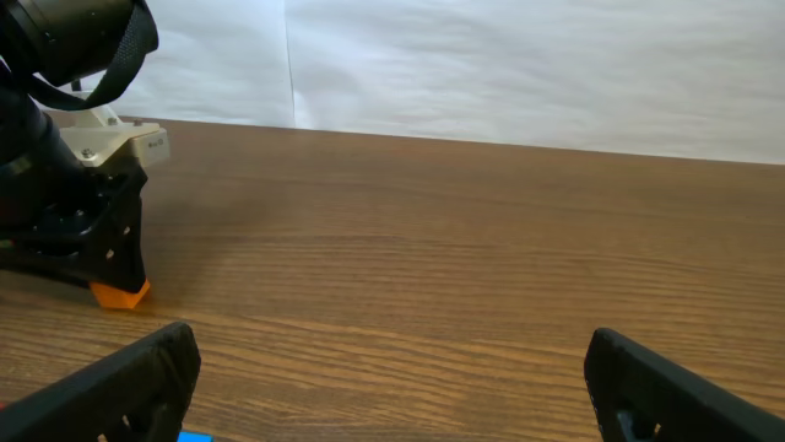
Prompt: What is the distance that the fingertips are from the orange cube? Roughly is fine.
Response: 29 cm

